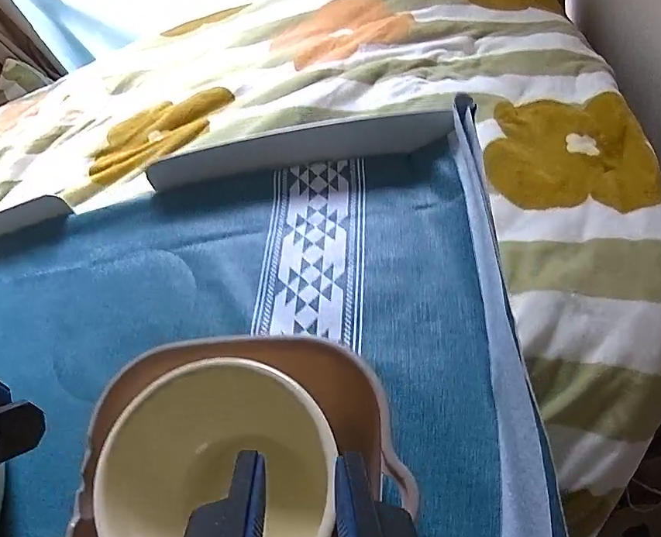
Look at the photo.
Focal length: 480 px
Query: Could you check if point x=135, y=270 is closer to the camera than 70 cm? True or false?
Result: true
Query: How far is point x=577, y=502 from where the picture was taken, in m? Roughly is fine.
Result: Close to 0.43 m.
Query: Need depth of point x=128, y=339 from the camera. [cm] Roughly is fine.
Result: Its depth is about 32 cm.
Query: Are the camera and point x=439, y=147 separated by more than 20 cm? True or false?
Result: true
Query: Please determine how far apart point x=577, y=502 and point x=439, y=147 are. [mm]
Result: Just about 406 mm.
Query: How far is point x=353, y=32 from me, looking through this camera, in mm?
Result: Depth: 868 mm.
